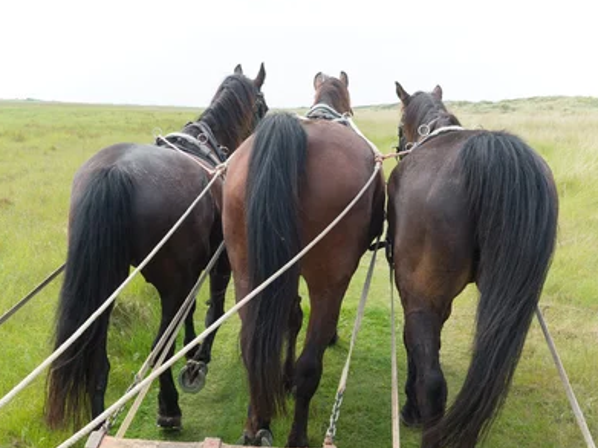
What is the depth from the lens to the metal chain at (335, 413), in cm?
207.8
